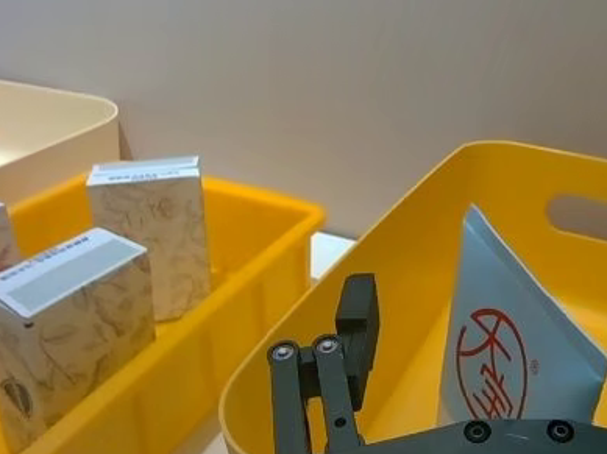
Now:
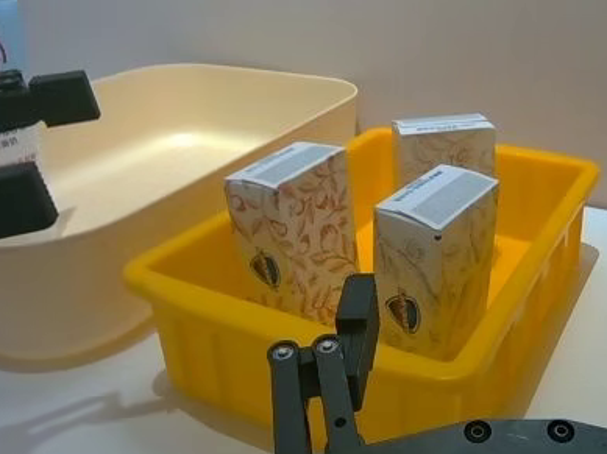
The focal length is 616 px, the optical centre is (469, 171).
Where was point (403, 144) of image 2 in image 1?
[90, 194]
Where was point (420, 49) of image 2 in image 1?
[180, 72]
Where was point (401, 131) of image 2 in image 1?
[90, 181]
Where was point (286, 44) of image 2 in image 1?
[44, 57]
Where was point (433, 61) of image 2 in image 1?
[194, 86]
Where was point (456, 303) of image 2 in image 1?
[85, 382]
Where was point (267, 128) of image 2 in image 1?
[28, 146]
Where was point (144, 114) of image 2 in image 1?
out of view
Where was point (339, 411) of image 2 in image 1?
on the gripper
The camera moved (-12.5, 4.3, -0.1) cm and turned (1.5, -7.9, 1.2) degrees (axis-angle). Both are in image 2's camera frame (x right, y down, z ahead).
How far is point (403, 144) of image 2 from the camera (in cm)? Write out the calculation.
Same point in image 1: (90, 194)
Lens distortion: small
With the camera's turn undone = (90, 194) rotated by (-1.5, 7.9, -1.2) degrees = (199, 215)
Parallax in x = 199 - 403 = -204 px
Pixels from centre = 199 - 469 = -270 px
Depth = (focal length * move right - pixels from centre * move ahead) / parallax = (616 * (-12.5) - (-270) * (-0.1)) / (-204) = (-7700 - 27) / (-204) = -7727 / (-204) = 37.9 cm
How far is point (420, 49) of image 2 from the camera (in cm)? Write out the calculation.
Same point in image 1: (180, 72)
Lens distortion: small
With the camera's turn undone = (180, 72) rotated by (-1.5, 7.9, -1.2) degrees = (277, 98)
Parallax in x = 277 - 420 = -143 px
Pixels from centre = 277 - 469 = -192 px
Depth = (focal length * move right - pixels from centre * move ahead) / parallax = (616 * (-12.5) - (-192) * (-0.1)) / (-143) = (-7700 - 19.2) / (-143) = -7719.2 / (-143) = 54.0 cm
